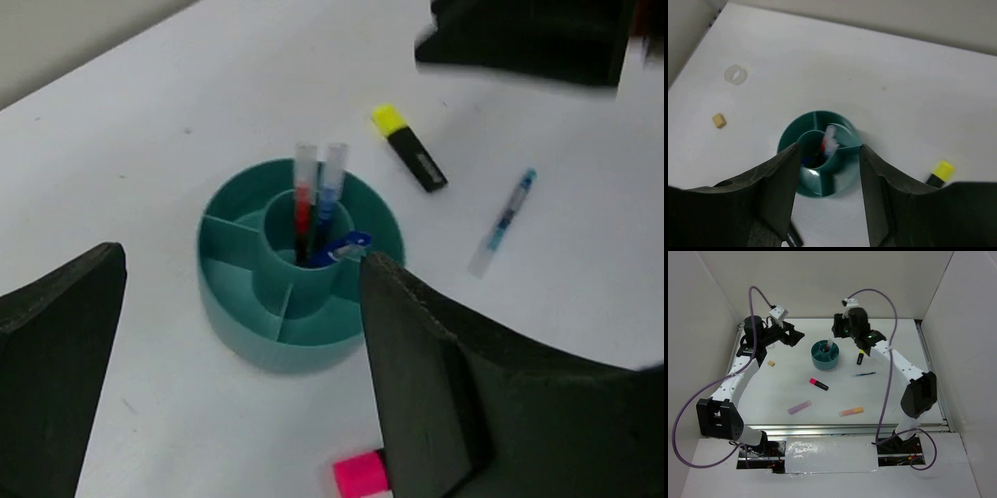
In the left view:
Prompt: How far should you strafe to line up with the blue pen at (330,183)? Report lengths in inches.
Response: right by 2.0

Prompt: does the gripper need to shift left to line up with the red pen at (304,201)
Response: no

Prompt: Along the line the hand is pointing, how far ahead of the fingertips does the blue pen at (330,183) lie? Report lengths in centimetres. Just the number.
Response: 15.5

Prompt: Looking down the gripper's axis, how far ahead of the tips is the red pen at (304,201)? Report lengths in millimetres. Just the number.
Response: 153

